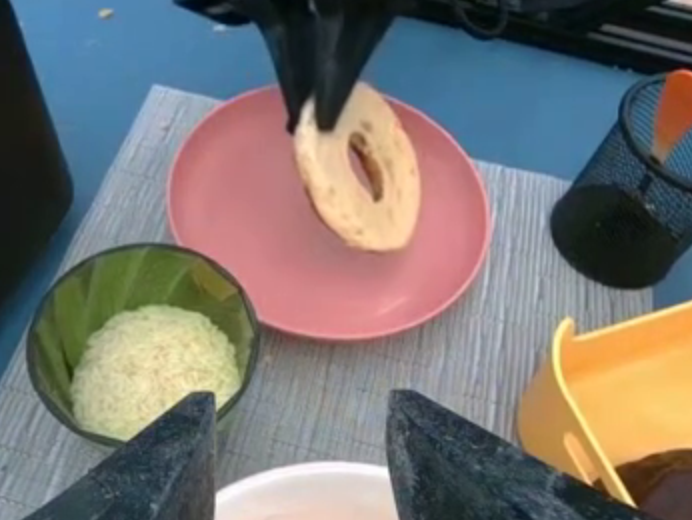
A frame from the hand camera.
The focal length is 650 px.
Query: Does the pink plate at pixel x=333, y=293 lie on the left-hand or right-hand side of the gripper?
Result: right
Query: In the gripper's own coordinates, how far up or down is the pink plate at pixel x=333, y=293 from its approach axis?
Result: down: 7.0 centimetres
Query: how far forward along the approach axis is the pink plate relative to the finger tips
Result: about 27.8 centimetres
